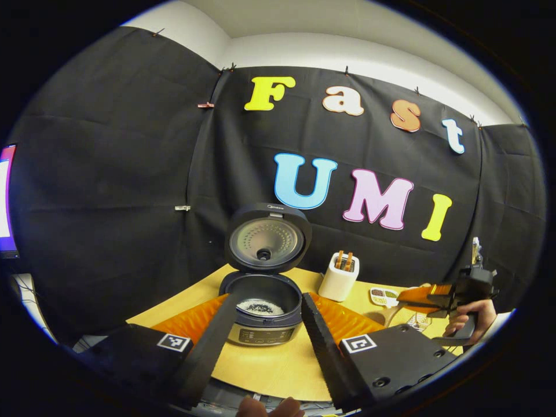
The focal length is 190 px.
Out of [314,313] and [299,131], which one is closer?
[314,313]

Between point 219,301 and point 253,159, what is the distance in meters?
1.01

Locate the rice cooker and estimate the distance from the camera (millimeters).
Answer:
[262,325], 325 millimeters

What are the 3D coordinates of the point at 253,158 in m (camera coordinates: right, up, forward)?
(-0.141, 0.324, 1.042)

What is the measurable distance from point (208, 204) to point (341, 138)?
0.89 metres

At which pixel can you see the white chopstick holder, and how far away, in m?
(338, 278), 0.649 m

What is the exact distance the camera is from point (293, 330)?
35.3 centimetres

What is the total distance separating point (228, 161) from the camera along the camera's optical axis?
1.05 m

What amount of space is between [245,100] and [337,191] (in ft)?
2.83

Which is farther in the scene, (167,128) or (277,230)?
(167,128)

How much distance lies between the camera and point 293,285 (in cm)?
51.2

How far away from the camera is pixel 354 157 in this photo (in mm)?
898

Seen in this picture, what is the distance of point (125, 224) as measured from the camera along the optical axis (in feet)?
2.17

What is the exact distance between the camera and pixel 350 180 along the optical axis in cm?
92.2

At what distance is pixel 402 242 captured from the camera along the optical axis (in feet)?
2.85

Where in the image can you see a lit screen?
[3, 200]

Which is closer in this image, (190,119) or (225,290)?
(225,290)

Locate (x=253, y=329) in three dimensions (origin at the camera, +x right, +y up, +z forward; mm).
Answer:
(-52, -290, 317)

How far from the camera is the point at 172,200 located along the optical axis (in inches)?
37.02

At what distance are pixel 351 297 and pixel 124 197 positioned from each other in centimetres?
114.5
